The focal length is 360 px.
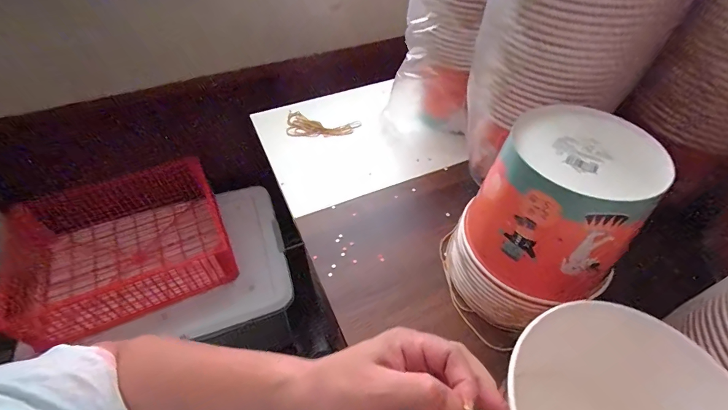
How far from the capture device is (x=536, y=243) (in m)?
0.324

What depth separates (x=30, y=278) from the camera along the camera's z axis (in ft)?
2.818

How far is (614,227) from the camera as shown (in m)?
0.289

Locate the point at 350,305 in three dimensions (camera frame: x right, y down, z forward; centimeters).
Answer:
(-1.7, 12.4, 43.8)

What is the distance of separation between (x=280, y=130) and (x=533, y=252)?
47.7 cm

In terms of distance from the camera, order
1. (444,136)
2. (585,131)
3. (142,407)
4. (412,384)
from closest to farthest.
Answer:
(412,384), (142,407), (585,131), (444,136)

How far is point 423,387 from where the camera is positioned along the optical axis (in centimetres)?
21.3

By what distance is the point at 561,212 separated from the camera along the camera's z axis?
291 millimetres

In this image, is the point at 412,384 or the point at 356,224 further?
the point at 356,224

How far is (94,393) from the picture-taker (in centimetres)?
26.0

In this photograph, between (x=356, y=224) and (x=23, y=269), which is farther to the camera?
(x=23, y=269)

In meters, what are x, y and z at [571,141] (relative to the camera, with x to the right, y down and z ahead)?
(0.194, -0.060, 0.334)

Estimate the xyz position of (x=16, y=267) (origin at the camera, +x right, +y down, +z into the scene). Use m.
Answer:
(-0.826, 0.148, 0.848)

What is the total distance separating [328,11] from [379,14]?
0.589 feet

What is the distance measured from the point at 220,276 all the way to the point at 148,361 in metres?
0.677

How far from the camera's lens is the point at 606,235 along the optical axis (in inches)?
11.64

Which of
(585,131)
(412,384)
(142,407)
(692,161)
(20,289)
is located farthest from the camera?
(20,289)

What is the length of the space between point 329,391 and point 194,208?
3.100 ft

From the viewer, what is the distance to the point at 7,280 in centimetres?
83.9

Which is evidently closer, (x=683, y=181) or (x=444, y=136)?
(x=683, y=181)

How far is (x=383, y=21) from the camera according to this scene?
106.4 cm

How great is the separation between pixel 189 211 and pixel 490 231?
929 mm

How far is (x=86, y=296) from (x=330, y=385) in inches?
32.36
